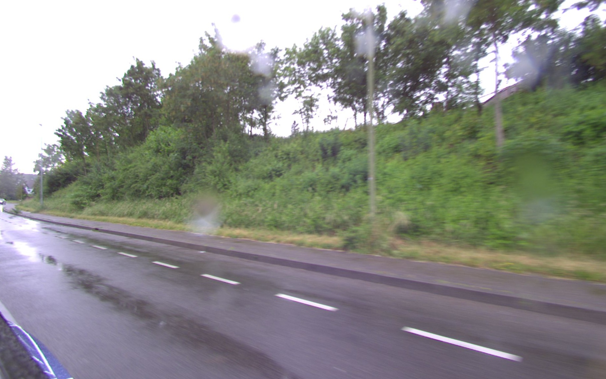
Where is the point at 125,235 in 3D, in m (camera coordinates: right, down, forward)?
(-6.51, 1.63, 12.04)

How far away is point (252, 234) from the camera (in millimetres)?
10552

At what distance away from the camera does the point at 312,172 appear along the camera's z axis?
13995mm

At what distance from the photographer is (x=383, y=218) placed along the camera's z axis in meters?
7.68

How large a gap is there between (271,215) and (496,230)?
271 inches

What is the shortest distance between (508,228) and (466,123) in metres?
7.24

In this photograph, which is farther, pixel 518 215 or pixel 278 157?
pixel 278 157

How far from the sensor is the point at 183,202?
15.9 metres

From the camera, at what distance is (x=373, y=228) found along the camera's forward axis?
8.17m

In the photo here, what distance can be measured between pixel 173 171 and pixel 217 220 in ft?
26.4

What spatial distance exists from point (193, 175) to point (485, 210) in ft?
51.6

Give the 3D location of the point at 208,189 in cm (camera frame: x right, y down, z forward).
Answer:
(-449, 1, 1572)

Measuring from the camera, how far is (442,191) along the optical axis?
865 cm

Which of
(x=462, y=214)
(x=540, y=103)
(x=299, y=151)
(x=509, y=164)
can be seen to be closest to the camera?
(x=462, y=214)

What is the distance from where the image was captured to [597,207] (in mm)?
6443

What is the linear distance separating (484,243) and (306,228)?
4.69m

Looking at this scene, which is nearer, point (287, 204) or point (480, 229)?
point (480, 229)

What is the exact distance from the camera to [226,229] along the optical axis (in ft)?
38.6

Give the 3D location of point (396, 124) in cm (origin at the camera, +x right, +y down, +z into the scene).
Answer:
(418, -280, 1470)

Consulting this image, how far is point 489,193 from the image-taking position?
25.9ft

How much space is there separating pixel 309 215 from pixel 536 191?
19.2 ft

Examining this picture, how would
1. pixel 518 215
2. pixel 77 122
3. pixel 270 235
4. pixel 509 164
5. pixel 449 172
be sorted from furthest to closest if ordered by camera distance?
pixel 77 122, pixel 270 235, pixel 449 172, pixel 509 164, pixel 518 215

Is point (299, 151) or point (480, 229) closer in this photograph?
point (480, 229)
